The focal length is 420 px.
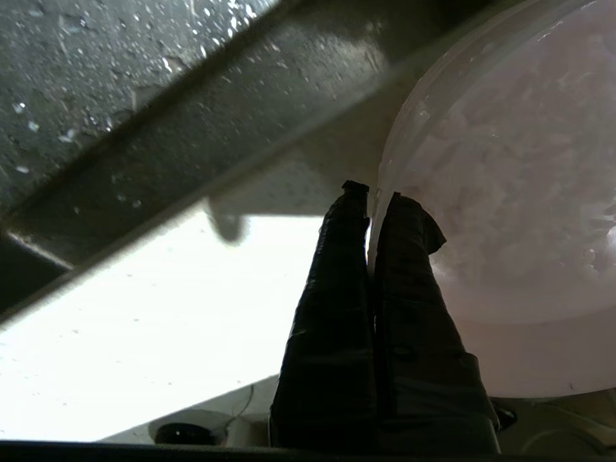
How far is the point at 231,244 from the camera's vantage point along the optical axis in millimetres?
159

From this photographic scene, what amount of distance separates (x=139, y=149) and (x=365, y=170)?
0.278 m

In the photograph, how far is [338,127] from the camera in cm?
12.9

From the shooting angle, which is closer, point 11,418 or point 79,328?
point 79,328

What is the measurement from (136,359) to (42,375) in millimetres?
57

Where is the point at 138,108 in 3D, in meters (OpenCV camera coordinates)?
(-0.135, -0.098, 0.339)

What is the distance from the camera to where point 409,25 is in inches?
10.80

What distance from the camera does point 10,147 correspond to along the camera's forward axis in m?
0.374

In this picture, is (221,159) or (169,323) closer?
(169,323)

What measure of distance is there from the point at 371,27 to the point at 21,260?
39.4 cm

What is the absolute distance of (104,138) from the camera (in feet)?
1.174

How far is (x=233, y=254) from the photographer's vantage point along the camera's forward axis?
162 millimetres

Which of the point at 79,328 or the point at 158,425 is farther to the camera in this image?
the point at 158,425

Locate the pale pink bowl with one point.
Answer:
[554,353]

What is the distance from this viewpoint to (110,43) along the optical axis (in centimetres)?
31.1

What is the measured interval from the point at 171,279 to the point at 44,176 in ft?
0.965

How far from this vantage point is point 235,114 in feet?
1.078

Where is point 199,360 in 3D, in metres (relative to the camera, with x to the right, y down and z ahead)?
(-0.054, 0.064, 0.207)
